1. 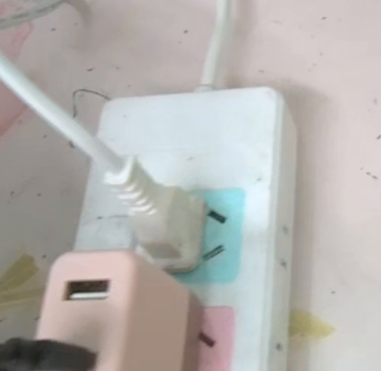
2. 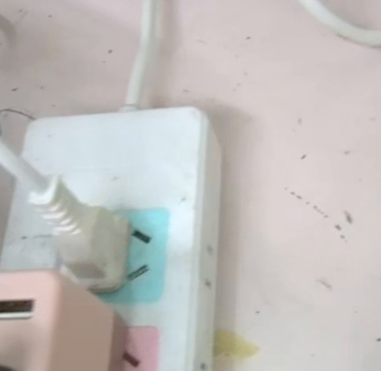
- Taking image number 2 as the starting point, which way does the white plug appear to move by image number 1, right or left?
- Right
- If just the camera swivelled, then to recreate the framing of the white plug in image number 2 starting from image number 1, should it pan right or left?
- Right
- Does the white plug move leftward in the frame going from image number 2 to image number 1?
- No
